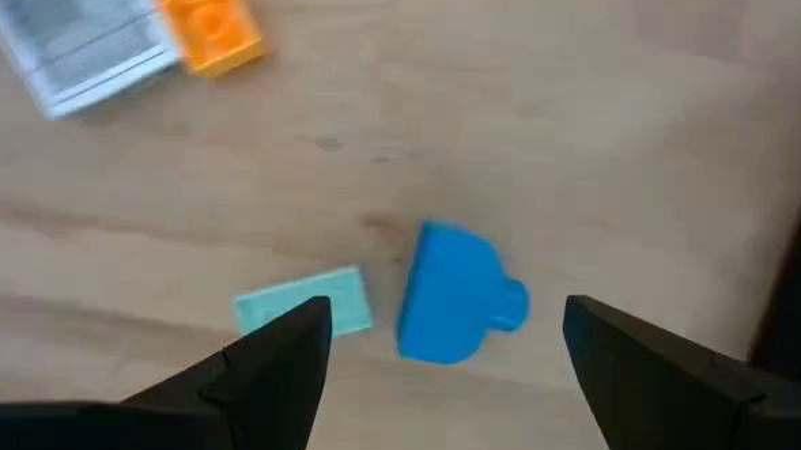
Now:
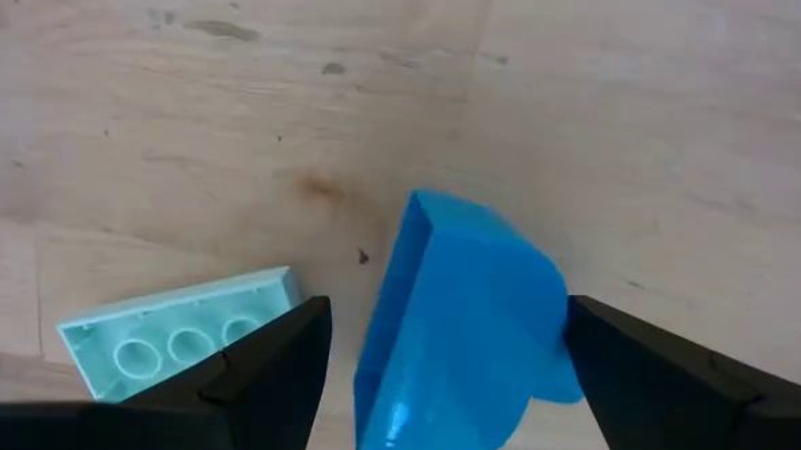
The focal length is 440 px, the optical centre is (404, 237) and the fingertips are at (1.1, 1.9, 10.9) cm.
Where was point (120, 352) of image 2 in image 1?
[262, 316]
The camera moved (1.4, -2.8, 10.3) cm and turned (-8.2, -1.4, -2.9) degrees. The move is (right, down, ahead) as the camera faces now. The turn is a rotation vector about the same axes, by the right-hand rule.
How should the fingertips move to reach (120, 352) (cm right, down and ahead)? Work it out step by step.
In image 1: (262, 316)
Lens distortion: small
Corrected for the turn = (262, 316) rotated by (8.2, 1.4, 2.9) degrees = (274, 245)
Parallax in x = 274 - 120 = 154 px
Pixels from centre = 274 - 404 = -130 px
Depth = (focal length * move right - pixels from centre * move ahead) / parallax = (440 * 1.4 - (-130) * 10.3) / 154 = (616 - (-1339)) / 154 = 1955 / 154 = 12.7 cm
Right of the camera = (x - centre x) * depth / focal length = (120 - 404) * 12.7 / 440 = -8.2 cm
Down from the camera = (y - centre y) * depth / focal length = (352 - 237) * 12.7 / 440 = 3.3 cm
From the fingertips = (right, down, depth) - fingertips = (-8.2, 3.3, 12.7) - (1.1, 1.9, 10.9) = (-9.3, 1.4, 1.8) cm
Between the fingers? no
